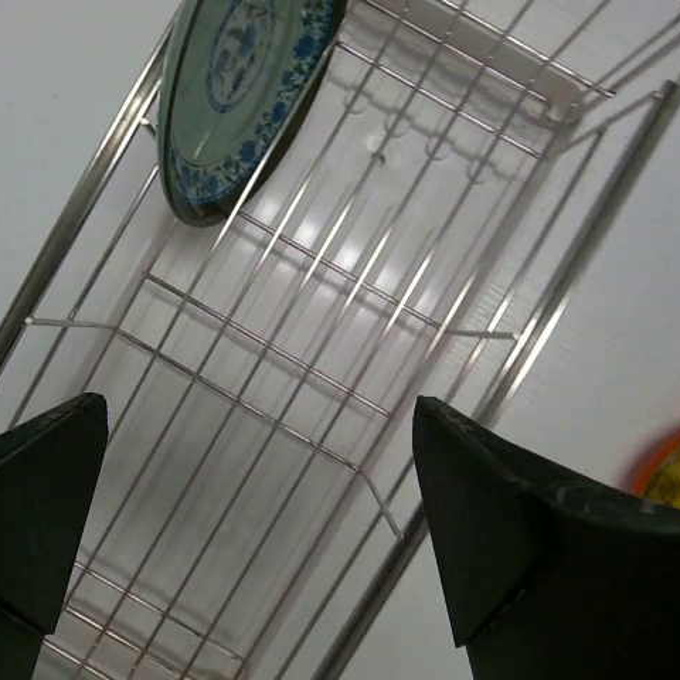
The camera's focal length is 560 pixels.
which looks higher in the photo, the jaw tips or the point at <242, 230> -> In the photo, the point at <242, 230> appears higher than the jaw tips.
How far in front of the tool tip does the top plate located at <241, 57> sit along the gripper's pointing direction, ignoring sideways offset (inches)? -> Looks like 6.6 inches.
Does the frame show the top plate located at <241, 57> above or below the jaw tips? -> In the frame, the top plate located at <241, 57> is above the jaw tips.
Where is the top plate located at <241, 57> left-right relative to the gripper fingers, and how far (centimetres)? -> About 1.1 centimetres left.
